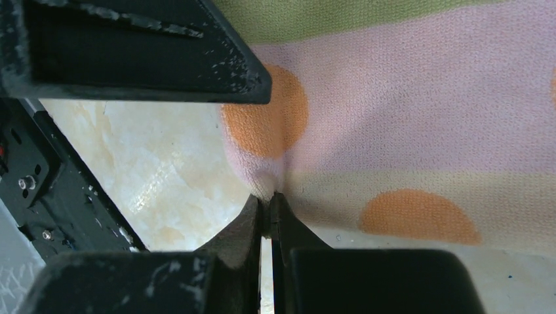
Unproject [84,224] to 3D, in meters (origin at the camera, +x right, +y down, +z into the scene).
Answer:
(-0.166, 0.056, 0.240)

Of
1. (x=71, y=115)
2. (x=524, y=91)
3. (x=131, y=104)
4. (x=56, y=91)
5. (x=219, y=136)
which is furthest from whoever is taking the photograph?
(x=71, y=115)

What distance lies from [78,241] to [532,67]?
12.62 inches

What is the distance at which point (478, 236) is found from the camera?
4.68 inches

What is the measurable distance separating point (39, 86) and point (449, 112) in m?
0.137

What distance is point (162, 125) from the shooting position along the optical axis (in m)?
0.186

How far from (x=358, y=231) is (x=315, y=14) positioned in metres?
0.106

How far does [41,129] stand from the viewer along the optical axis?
23.7cm

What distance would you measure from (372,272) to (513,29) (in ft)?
0.383

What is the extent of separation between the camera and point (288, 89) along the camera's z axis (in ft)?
0.457

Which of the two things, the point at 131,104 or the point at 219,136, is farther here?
the point at 131,104

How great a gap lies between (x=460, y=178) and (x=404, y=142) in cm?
2.7

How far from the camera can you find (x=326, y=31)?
0.128m

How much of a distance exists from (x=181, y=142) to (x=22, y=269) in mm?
261

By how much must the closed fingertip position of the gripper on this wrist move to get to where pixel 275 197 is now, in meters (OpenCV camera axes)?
(0.002, -0.003, -0.017)

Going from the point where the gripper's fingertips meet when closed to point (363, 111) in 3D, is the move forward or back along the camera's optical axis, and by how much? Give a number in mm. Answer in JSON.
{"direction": "back", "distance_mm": 24}

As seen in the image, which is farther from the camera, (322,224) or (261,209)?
(322,224)

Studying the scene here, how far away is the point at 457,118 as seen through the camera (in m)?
0.113

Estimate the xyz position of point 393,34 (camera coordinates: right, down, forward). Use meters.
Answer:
(0.048, -0.052, 0.117)

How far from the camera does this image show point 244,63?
0.358 feet

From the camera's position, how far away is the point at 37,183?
239 mm

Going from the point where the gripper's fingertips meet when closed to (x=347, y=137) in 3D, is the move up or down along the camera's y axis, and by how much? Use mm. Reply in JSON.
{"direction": "up", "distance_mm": 31}

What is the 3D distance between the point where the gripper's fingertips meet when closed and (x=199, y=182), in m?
0.058

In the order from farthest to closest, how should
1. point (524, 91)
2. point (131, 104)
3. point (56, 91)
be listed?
point (131, 104)
point (524, 91)
point (56, 91)

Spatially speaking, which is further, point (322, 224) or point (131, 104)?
point (131, 104)

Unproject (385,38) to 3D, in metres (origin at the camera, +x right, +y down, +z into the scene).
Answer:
(0.045, -0.050, 0.118)

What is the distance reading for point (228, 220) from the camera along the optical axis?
18.1 centimetres
